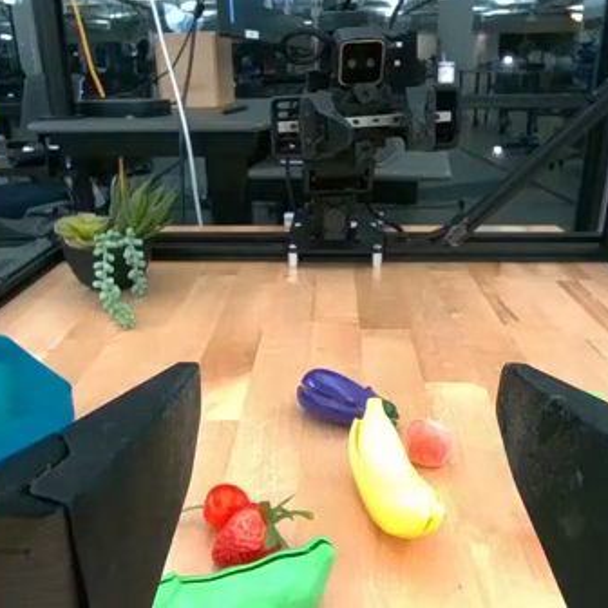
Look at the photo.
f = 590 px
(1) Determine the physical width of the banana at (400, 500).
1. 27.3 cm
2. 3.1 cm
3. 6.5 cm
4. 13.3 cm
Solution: 2
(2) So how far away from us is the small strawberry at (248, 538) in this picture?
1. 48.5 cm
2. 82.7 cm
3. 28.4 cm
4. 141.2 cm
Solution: 3
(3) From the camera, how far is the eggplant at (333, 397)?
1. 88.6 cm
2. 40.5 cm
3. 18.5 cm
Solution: 2
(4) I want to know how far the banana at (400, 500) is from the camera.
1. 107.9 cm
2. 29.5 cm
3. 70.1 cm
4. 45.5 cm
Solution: 2
